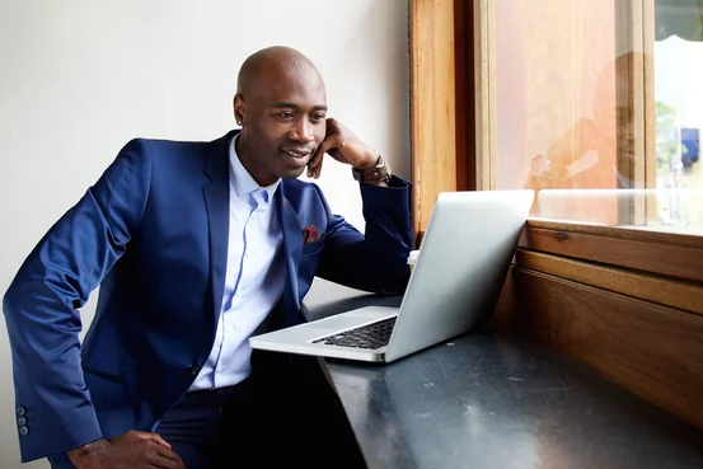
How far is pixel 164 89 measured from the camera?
7.31 feet

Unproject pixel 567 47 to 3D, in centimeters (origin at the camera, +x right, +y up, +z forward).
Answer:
(46, 40, 129)

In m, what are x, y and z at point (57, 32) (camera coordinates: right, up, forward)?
(-1.04, 0.71, 2.17)

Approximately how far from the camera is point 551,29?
142cm

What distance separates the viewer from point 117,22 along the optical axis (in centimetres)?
220

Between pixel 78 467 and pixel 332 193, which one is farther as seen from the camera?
pixel 332 193

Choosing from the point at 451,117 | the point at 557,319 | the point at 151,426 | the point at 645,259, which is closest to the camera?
the point at 645,259

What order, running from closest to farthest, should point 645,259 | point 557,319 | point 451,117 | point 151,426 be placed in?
1. point 645,259
2. point 557,319
3. point 151,426
4. point 451,117

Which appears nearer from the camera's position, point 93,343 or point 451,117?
point 93,343

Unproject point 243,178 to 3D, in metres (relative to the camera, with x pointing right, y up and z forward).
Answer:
(-0.26, 0.13, 1.45)

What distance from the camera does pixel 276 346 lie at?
1.03 metres

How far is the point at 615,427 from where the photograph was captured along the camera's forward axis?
66 cm

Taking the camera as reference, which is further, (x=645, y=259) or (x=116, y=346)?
(x=116, y=346)

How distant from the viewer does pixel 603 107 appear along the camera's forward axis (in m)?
1.06

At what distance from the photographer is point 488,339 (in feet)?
3.53

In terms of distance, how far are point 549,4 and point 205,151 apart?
0.88 m

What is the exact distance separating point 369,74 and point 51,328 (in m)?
1.55

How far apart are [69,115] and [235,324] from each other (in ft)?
4.09

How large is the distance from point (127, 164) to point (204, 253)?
0.24 m

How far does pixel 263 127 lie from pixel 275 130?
0.03 m

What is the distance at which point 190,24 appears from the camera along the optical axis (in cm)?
222

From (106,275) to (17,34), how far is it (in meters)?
1.31

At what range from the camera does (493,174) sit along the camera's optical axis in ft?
6.48
